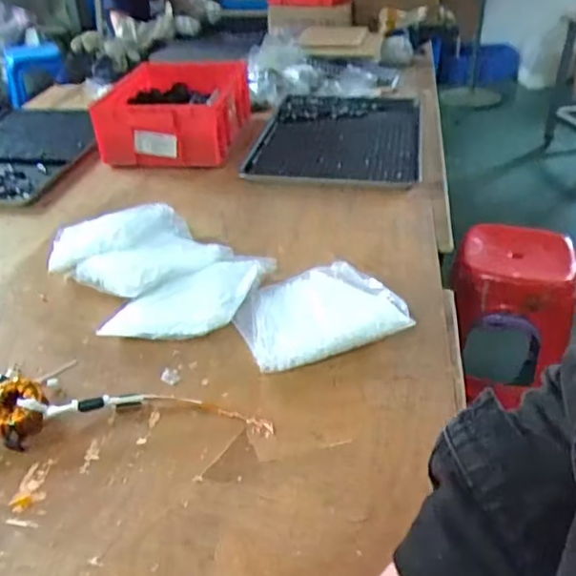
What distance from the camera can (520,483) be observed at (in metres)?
0.306

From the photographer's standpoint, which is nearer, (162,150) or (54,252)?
(54,252)

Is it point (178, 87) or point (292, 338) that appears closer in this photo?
point (292, 338)

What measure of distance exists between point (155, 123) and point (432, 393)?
0.882 metres

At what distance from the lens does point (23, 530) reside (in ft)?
2.076

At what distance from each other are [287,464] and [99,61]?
1.718 m

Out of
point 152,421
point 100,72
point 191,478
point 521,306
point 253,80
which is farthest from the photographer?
point 100,72

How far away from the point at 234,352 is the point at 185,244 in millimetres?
250

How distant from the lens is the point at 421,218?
1158 mm

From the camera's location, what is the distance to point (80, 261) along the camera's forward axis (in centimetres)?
100.1

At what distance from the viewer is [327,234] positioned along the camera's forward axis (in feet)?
3.495

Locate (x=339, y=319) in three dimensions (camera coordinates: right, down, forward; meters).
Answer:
(0.074, 0.046, 0.861)

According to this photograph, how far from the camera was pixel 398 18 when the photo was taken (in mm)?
2133

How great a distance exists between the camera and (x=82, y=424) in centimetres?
74.6

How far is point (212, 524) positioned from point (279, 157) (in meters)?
0.933

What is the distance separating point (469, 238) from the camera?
5.307 ft

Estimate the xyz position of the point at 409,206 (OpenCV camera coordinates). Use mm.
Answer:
(241, -162, 1198)

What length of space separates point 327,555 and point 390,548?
6.2 centimetres

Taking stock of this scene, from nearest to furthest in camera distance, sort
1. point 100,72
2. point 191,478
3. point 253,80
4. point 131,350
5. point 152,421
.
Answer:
point 191,478 → point 152,421 → point 131,350 → point 253,80 → point 100,72

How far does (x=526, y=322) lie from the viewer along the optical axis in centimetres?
147.8

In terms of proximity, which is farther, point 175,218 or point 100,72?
point 100,72

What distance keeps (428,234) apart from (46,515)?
2.550 ft

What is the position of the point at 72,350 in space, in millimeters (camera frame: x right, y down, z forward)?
(-303, 88, 850)
